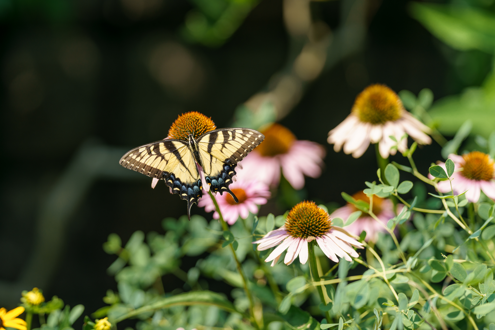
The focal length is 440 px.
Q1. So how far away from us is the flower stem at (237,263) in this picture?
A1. 10.8 inches

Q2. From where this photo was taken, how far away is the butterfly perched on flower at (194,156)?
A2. 11.9 inches

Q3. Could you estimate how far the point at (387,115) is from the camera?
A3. 14.5 inches

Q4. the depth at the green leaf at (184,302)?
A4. 11.1 inches

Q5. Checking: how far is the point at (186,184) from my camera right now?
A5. 11.6 inches

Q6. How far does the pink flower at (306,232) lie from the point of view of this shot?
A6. 10.4 inches

